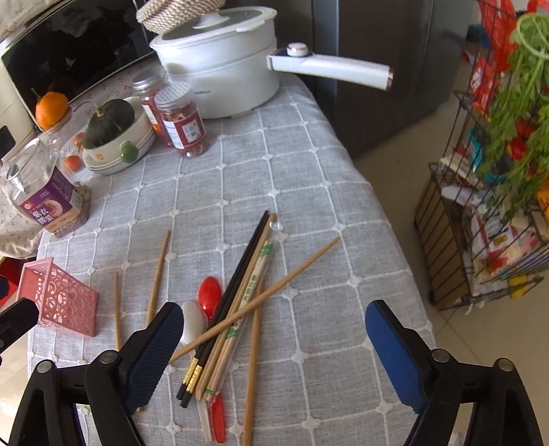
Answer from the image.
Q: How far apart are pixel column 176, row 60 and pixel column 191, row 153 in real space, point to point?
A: Estimated: 16.7 centimeters.
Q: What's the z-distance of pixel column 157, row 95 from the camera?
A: Its depth is about 31.3 centimeters.
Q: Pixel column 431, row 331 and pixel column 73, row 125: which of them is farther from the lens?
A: Pixel column 73, row 125 is the farther one.
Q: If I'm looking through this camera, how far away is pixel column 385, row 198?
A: Pixel column 385, row 198 sits about 68.9 centimeters away.
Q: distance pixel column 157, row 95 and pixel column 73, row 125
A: About 28.8 centimeters.
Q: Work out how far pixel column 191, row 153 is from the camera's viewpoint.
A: It's 39.4 centimeters away.
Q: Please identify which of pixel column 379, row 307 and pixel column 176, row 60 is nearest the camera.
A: Closer: pixel column 379, row 307
